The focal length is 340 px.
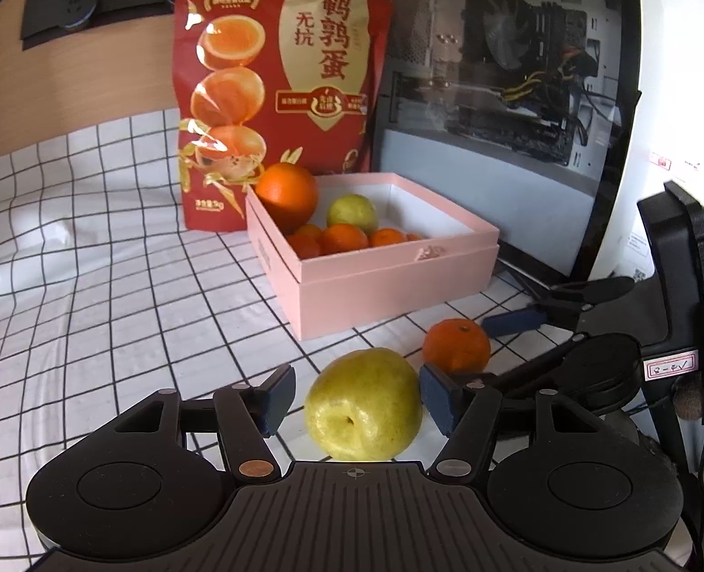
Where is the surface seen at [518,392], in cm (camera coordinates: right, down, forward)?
(8.0, 5.1, 14.2)

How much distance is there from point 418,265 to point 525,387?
0.138 m

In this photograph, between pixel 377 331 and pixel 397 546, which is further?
pixel 377 331

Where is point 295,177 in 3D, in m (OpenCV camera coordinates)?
(-0.057, -0.109, 0.323)

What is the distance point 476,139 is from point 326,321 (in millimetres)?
354

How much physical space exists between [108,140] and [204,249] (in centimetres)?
21.2

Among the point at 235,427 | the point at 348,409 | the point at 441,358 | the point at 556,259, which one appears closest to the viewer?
the point at 235,427

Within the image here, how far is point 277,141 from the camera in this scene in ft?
1.169

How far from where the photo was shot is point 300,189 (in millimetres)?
325

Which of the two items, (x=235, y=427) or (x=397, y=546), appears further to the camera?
(x=235, y=427)

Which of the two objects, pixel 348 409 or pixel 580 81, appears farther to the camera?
pixel 580 81

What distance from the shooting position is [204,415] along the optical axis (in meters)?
0.085

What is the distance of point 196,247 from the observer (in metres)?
0.367

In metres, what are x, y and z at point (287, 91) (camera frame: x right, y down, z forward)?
(-0.073, -0.221, 0.331)

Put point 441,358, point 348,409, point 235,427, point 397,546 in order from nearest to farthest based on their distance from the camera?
point 397,546, point 235,427, point 348,409, point 441,358

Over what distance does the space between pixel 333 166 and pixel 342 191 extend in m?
0.034

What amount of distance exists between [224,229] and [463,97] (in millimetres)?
356

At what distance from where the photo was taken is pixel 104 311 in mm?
254

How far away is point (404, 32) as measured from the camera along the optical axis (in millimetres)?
373

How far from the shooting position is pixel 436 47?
33.0 centimetres

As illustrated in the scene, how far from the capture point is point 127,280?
299 mm

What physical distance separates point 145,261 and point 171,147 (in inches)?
6.47

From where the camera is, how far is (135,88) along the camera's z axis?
0.310 metres
